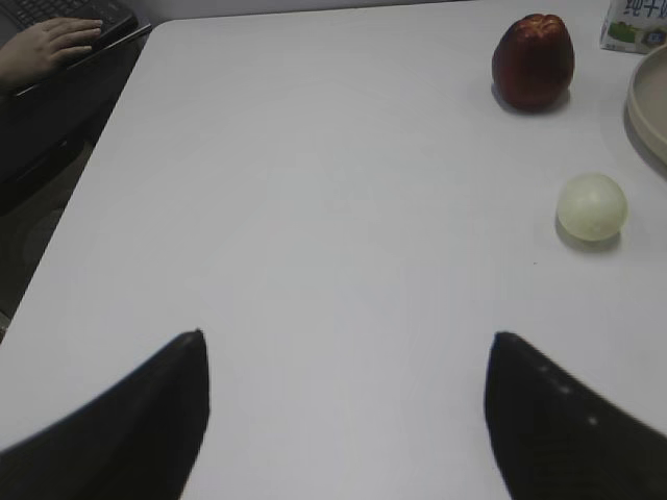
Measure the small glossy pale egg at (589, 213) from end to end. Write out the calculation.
True size ~ 5.2 cm
Edges: (577, 237), (608, 176)
Size in the image = sqrt((608 - 577)**2 + (237 - 176)**2) = 68 px
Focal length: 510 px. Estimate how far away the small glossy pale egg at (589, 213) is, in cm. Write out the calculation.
Distance = focal length * true size / size in the image = 510 * 5.2 / 68 = 39.0 cm
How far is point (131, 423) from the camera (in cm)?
8.2
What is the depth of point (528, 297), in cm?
38.2
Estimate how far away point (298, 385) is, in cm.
35.3
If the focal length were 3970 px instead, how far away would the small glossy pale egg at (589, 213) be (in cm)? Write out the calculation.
Distance = focal length * true size / size in the image = 3970 * 5.2 / 68 = 303.6 cm
